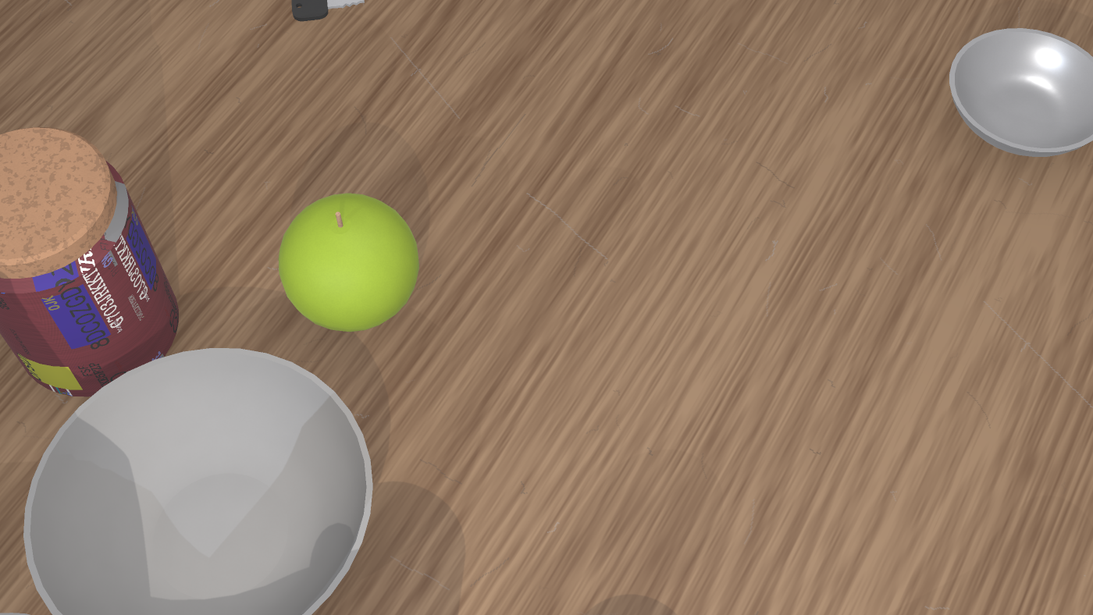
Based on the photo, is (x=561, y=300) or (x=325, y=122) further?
(x=325, y=122)

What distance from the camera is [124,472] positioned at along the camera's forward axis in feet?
2.167

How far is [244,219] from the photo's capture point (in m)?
0.761

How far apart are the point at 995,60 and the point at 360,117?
387 mm

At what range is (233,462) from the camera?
675 millimetres

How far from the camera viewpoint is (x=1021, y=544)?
0.656 meters

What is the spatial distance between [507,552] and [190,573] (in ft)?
0.507

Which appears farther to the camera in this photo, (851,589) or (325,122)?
(325,122)

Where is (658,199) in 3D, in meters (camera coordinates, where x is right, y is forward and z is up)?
(0.065, 0.768, 0.063)

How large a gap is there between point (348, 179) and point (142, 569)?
254mm

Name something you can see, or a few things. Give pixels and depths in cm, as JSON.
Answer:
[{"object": "bowl", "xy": [200, 492], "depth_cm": 66.8}]

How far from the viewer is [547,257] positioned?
74.7 centimetres

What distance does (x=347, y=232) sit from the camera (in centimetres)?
67.3

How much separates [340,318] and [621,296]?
156 millimetres

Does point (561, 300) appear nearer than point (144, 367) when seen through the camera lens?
No

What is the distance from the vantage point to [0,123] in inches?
31.48

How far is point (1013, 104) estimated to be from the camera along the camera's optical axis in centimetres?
79.9

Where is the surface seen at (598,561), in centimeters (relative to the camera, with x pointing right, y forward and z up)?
(2.6, 65.2, -12.5)
